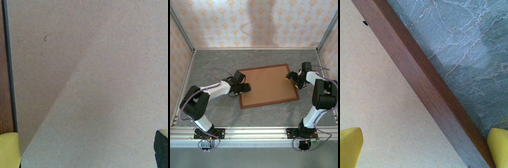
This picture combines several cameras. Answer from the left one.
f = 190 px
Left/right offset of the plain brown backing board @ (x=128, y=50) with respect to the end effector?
right by 24 millimetres
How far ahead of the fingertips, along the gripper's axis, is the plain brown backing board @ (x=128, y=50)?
43 millimetres
